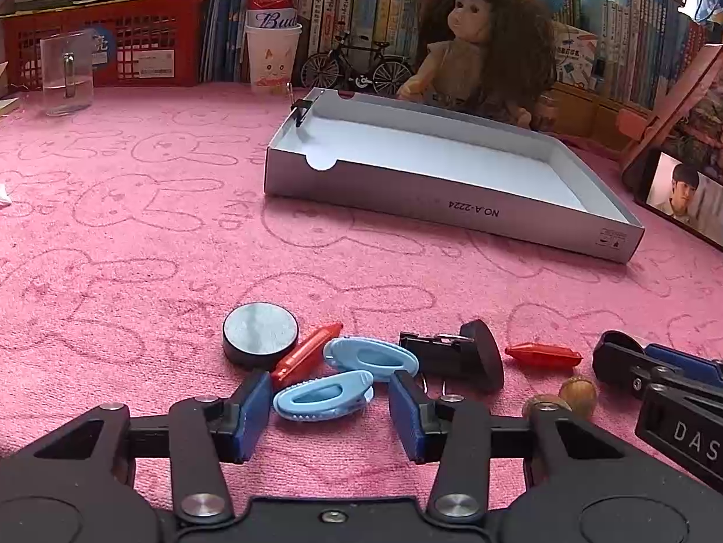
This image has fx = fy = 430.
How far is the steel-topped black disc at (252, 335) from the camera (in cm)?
18.3
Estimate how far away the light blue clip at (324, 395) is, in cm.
17.4
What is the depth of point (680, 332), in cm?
23.6
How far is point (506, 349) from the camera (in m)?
0.198
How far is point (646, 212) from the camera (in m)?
0.418
